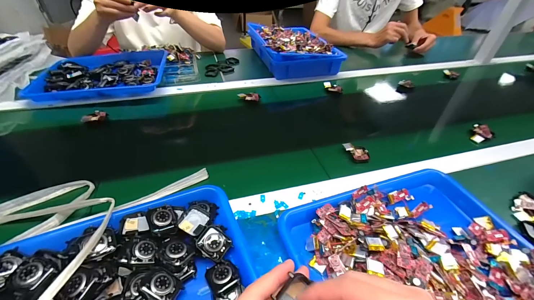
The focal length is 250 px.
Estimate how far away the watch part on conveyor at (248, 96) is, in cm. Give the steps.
Edge pixels: (237, 96), (260, 97)
Real size ≈ 6.4 cm
Size in pixels = √((260 − 237)² + (97 − 96)²) = 23 px
Depth = focal length × real size ÷ size in pixels = 250 × 6.4 ÷ 23 = 69.6 cm
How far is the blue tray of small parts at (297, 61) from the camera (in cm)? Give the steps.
Edge pixels: (252, 48), (347, 56)
Real size ≈ 33.6 cm
Size in pixels = √((347 − 252)² + (56 − 48)²) = 95 px
Depth = focal length × real size ÷ size in pixels = 250 × 33.6 ÷ 95 = 88.4 cm
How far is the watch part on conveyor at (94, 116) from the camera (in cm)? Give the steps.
Edge pixels: (81, 117), (108, 115)
Real size ≈ 6.4 cm
Size in pixels = √((108 − 81)² + (117 − 115)²) = 27 px
Depth = focal length × real size ÷ size in pixels = 250 × 6.4 ÷ 27 = 59.3 cm
